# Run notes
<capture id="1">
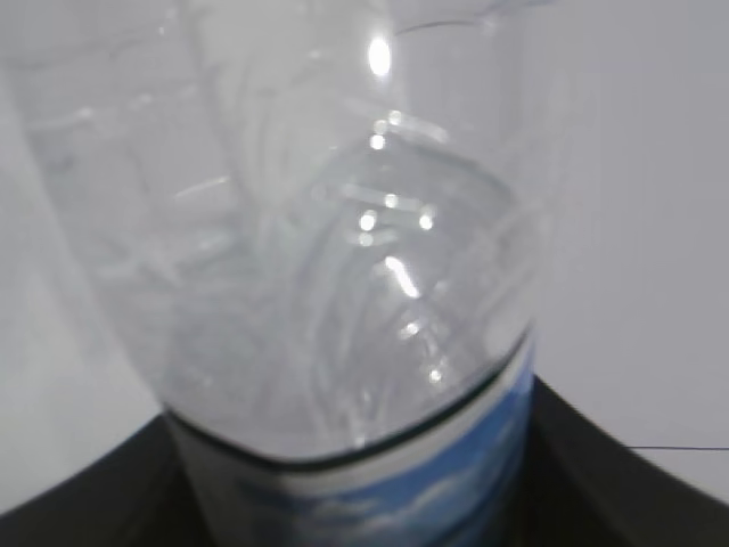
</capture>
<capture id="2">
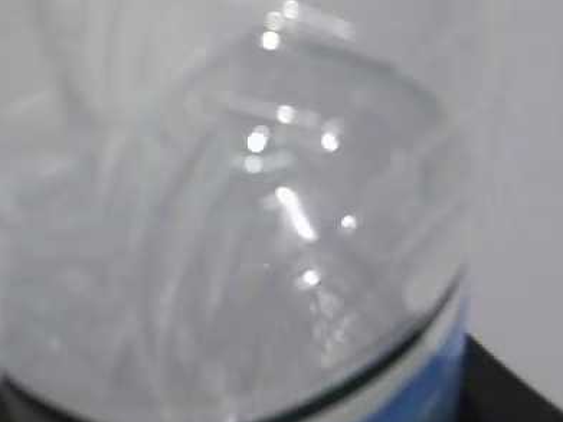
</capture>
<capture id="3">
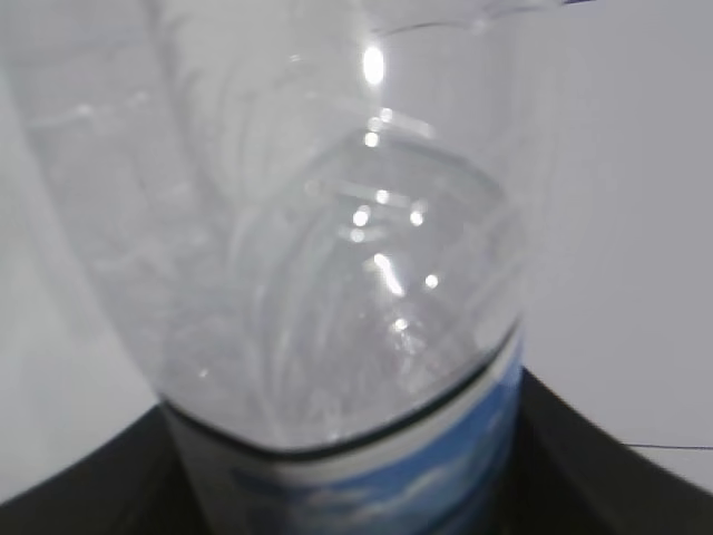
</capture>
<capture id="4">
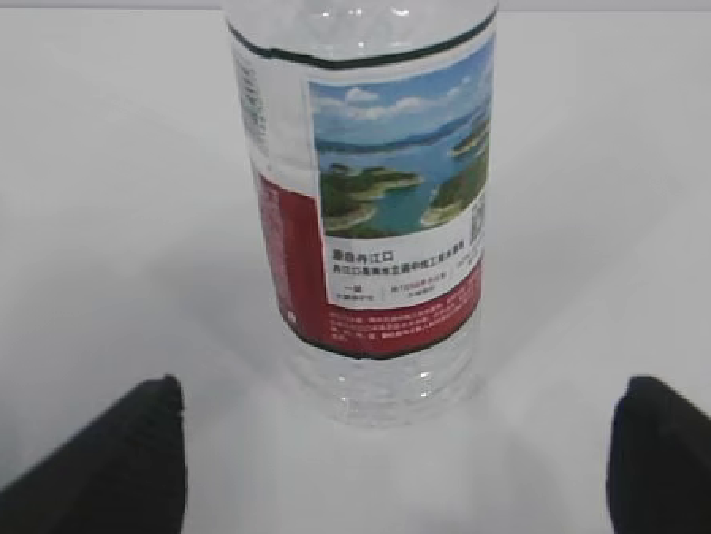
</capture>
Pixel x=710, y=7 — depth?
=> 17.3 in
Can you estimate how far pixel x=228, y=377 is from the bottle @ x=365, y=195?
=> 4.2 in
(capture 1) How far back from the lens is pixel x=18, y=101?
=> 12.0 in
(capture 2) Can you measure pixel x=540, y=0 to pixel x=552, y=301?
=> 5.1 in
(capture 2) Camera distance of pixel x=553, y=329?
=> 12.7 in
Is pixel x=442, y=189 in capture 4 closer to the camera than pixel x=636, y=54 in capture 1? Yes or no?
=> yes
